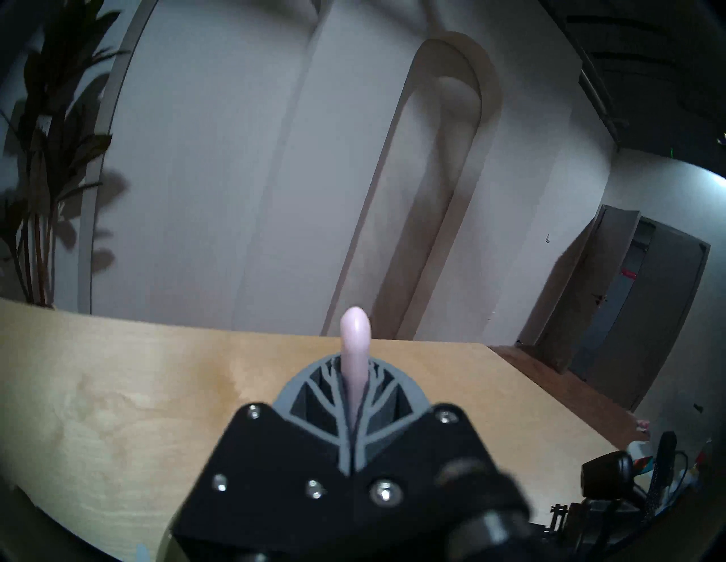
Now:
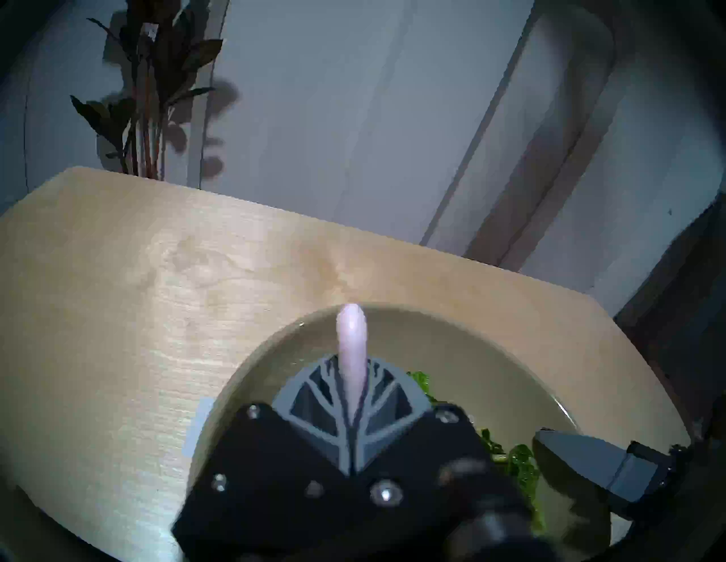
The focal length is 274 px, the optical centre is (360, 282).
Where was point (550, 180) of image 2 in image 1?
[434, 236]
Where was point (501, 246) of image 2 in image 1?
[403, 299]
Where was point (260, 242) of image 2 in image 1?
[155, 373]
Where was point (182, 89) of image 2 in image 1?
[72, 183]
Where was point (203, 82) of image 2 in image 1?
[92, 176]
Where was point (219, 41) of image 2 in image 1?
[108, 137]
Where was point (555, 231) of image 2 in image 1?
[446, 278]
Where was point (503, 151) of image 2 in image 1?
[389, 218]
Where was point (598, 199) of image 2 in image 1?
[477, 244]
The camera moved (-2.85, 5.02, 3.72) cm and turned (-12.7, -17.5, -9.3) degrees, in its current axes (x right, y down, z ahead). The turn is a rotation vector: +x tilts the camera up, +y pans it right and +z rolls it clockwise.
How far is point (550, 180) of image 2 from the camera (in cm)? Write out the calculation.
Same point in image 1: (434, 236)
Lens distortion: too large to triangulate
Estimated depth ≈ 186.7 cm
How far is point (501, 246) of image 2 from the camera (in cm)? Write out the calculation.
Same point in image 1: (403, 299)
Lens distortion: small
Without the rotation = (403, 299) rotated by (12.7, 17.5, 9.3) degrees = (498, 251)
Disparity in y = 251 - 246 = 5 px, too small to triangulate
Estimated depth ≈ 218.2 cm
